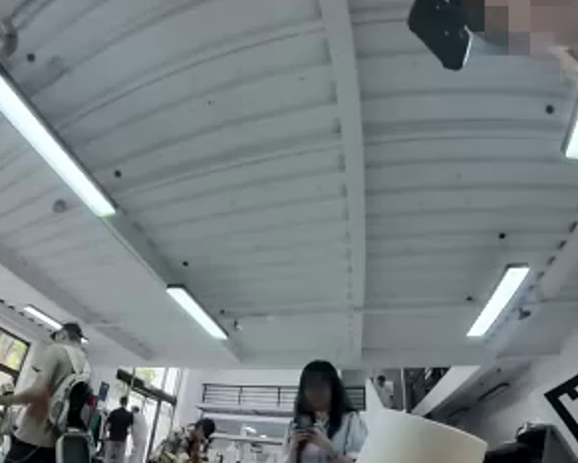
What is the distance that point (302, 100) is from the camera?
1.893 meters

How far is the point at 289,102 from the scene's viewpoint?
1908 mm

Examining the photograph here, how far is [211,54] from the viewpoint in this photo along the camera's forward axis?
5.518 ft

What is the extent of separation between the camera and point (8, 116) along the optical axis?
136.1cm

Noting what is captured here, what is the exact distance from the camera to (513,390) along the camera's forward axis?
15.142 ft

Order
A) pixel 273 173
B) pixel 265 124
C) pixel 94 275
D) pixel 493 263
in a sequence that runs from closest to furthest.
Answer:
pixel 265 124, pixel 273 173, pixel 493 263, pixel 94 275

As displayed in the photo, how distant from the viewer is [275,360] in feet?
15.559

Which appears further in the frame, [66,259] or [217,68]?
[66,259]

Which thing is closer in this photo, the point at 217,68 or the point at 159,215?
the point at 217,68

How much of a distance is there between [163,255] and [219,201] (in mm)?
994

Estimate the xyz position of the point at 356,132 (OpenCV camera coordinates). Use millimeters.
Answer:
(400, -596, 1843)

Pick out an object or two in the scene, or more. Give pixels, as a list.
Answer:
- cup (416, 462)

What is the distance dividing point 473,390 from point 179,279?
19.839ft

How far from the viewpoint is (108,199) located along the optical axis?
6.323ft

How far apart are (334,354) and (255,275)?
2.388 metres

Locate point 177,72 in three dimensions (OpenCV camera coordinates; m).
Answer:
(-0.629, -0.992, 1.743)

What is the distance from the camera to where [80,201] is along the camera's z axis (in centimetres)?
241.7

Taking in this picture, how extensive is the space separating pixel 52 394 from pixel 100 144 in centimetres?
183.1
